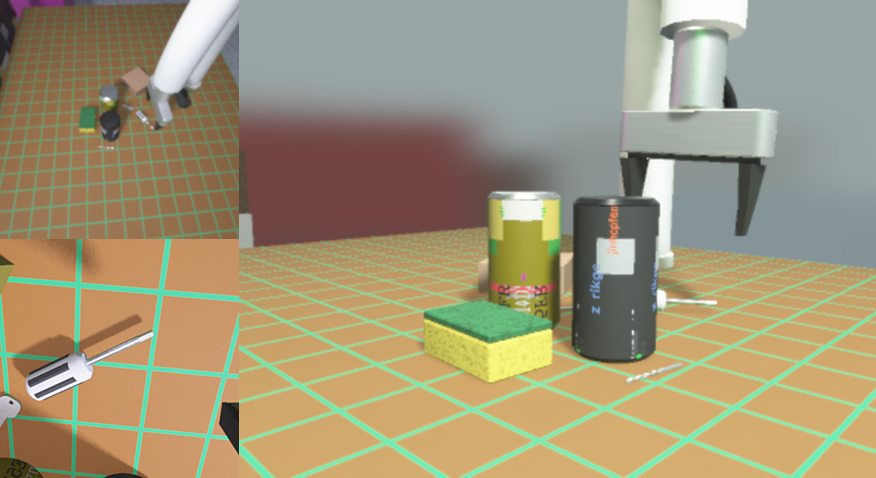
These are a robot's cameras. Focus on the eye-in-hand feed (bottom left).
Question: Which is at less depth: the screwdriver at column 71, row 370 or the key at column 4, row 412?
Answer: The nearer one is the screwdriver.

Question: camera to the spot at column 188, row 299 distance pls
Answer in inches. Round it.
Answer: Looks like 7 in.

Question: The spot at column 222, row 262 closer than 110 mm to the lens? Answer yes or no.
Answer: no

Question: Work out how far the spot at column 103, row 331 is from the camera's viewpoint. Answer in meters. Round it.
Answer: Maybe 0.18 m.

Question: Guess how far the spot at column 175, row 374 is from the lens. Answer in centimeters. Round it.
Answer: That's 19 cm.

